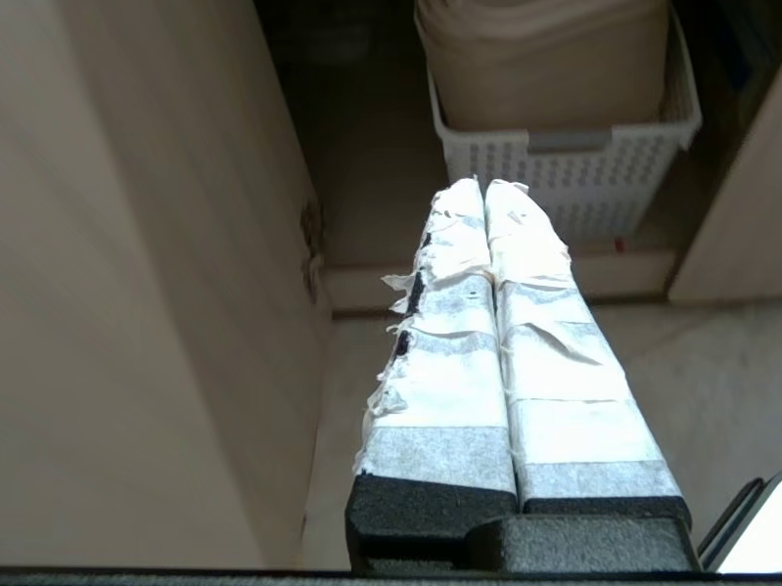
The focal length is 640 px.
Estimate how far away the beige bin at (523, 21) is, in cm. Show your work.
Real size ≈ 21.9 cm
Edge pixels: (419, 33), (667, 5)
Apparent size = sqrt((667 - 419)^2 + (33 - 5)^2) = 250 px
Depth = focal length * real size / apparent size = 640 * 21.9 / 250 = 56.1 cm
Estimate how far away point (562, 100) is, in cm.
60.3
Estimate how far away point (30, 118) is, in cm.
25.6
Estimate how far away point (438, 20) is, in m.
0.548
